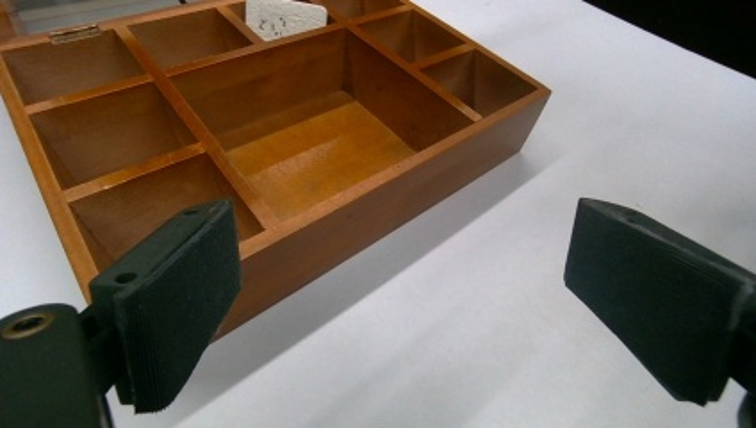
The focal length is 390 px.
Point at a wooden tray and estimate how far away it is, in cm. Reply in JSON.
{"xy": [332, 123], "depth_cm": 27.1}
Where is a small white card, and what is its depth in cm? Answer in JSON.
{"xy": [271, 20], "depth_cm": 27.1}
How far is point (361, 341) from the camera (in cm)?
18.1
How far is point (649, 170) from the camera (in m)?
0.285
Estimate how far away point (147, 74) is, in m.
0.204
